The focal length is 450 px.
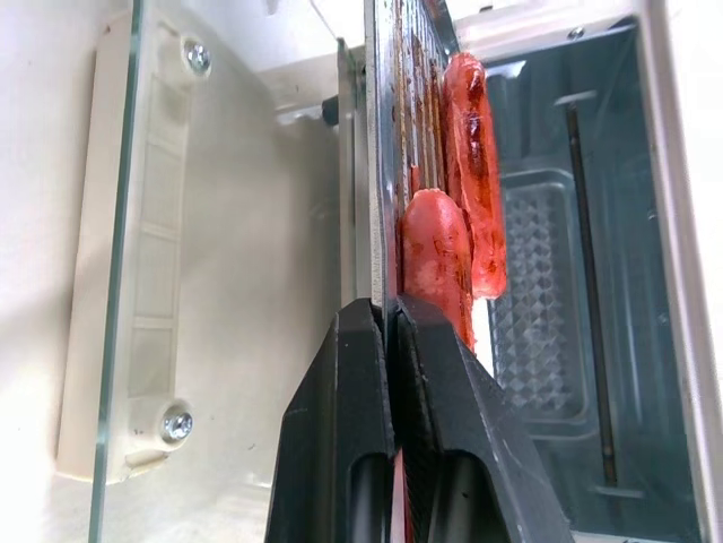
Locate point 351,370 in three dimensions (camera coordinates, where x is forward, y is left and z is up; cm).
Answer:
(6.8, 0.1, -1.5)

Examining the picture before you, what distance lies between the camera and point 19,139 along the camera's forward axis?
0.121m

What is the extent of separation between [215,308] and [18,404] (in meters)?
0.083

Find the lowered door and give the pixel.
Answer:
(125,259)

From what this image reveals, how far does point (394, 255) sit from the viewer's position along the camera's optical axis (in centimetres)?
10.5

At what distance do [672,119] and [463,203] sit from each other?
0.111 m

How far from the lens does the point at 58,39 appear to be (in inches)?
5.31

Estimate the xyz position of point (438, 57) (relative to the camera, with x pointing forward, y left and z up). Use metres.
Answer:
(0.183, -0.034, 0.088)

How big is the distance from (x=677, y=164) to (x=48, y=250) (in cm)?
24.2

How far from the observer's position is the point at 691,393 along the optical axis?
0.190 m

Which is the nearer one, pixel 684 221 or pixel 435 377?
pixel 435 377

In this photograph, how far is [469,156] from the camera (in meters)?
0.171

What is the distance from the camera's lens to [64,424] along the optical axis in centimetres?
11.9

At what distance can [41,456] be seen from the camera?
114mm

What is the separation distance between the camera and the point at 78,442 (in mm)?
118

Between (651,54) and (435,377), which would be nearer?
(435,377)

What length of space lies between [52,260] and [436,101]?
140 millimetres

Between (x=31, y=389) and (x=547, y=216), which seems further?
(x=547, y=216)
